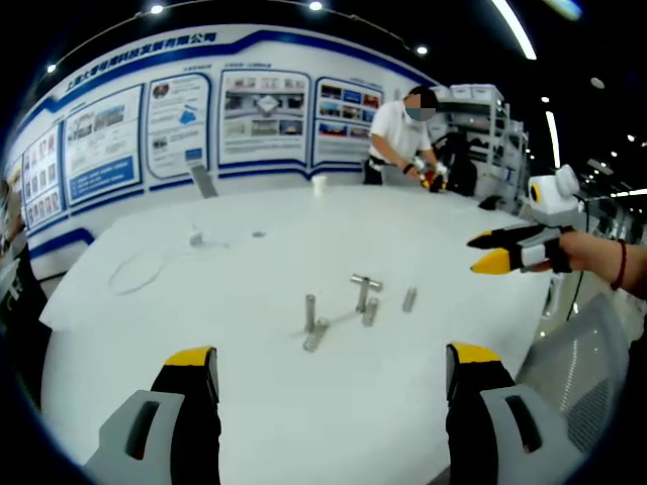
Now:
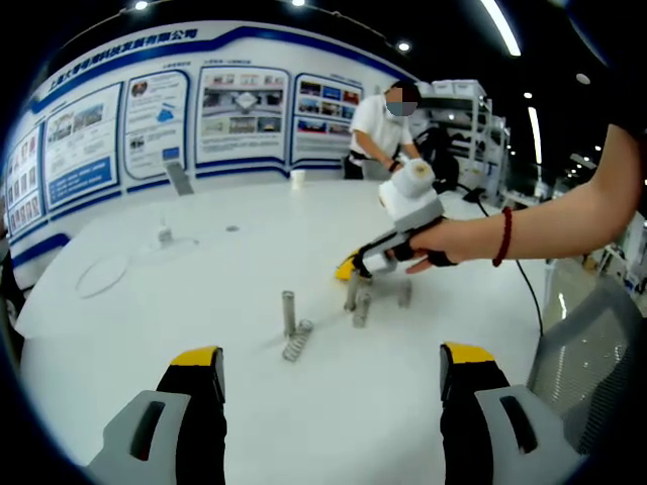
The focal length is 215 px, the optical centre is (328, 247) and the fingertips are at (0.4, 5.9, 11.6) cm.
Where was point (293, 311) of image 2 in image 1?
[314, 311]
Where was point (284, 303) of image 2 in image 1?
[307, 305]
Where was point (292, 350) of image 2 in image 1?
[311, 344]
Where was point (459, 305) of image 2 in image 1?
[462, 309]
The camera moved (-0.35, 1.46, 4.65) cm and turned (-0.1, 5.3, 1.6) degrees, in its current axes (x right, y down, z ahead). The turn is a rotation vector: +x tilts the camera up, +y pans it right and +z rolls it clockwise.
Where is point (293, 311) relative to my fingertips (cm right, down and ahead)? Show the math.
In image 1: (314, 311)
Lens distortion: small
Corrected for the turn = (314, 311) rotated by (0.1, -5.3, -1.6) degrees = (296, 312)
Shift in x = 296 - 293 = 3 px, too small to triangulate
Estimated depth: about 20.5 cm
Right of the camera: about -3.5 cm
Down from the camera: about 6.4 cm
Offset = (right, down, depth) - fingertips = (-3.5, 6.4, 20.5) - (0.4, 5.9, 11.6) = (-3.9, 0.5, 8.9) cm
Between the fingers? no
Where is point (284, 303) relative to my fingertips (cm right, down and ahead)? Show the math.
In image 1: (307, 305)
Lens distortion: small
Corrected for the turn = (307, 305) rotated by (0.1, -5.3, -1.6) degrees = (288, 306)
Shift in x = 288 - 284 = 4 px, too small to triangulate
Estimated depth: about 19.7 cm
Right of the camera: about -4.2 cm
Down from the camera: about 5.4 cm
Offset = (right, down, depth) - fingertips = (-4.2, 5.4, 19.7) - (0.4, 5.9, 11.6) = (-4.6, -0.5, 8.1) cm
Between the fingers? no
